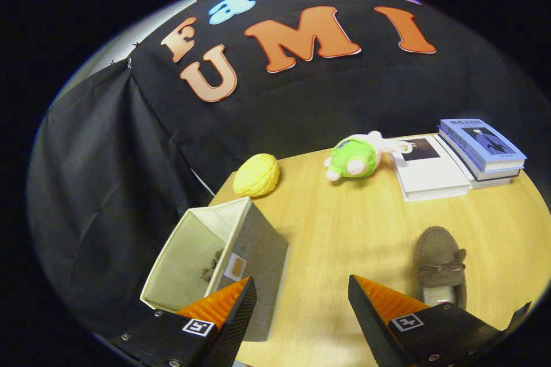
Operator: Along the image's horizontal, which way should someone push the green plush toy at (354, 159) to move it toward the shoe at (439, 253), right or left?
1: left
2: right
Robot: 2
Operator: If the wrist rolled 180 degrees so the camera is upside down, would the shoe at (439, 253) show up to the right or left of the yellow plush ball at (257, 175)?
1: right
2: left
Robot: 2
Operator: If the green plush toy at (354, 159) had been mistakenly moved to exactly where the yellow plush ball at (257, 175) is, which way would it need to go back in the image, left or right?
1: left
2: right
Robot: 2
